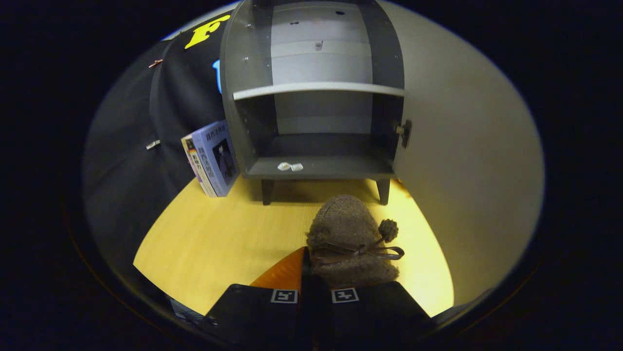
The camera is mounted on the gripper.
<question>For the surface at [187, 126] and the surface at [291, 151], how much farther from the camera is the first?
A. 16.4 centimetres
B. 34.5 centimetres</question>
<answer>A</answer>
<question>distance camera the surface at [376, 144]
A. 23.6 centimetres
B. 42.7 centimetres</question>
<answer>B</answer>
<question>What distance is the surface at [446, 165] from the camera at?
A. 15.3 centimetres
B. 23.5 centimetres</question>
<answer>A</answer>
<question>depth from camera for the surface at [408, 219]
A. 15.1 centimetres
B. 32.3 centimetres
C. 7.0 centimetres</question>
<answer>B</answer>
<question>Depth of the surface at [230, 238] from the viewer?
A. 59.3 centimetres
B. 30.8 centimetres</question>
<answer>B</answer>
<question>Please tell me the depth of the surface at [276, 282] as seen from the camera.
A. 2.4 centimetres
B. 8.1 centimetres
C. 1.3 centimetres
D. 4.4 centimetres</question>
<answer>B</answer>
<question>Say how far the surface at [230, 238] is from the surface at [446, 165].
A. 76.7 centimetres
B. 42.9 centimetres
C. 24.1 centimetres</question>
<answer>B</answer>
